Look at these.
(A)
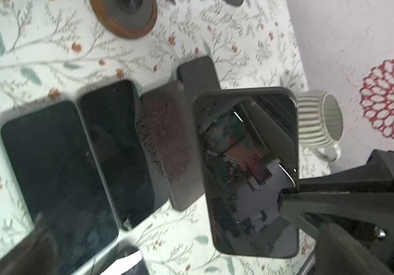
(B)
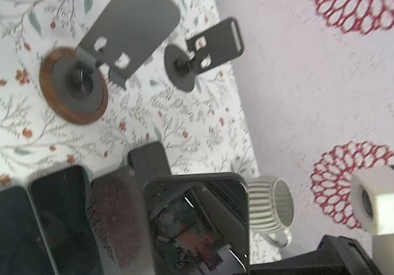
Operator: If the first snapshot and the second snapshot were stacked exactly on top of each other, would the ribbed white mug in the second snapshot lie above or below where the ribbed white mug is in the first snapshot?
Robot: below
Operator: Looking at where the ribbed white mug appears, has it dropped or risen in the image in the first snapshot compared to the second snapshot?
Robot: risen
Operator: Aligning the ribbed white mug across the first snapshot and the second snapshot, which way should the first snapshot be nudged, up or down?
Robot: down
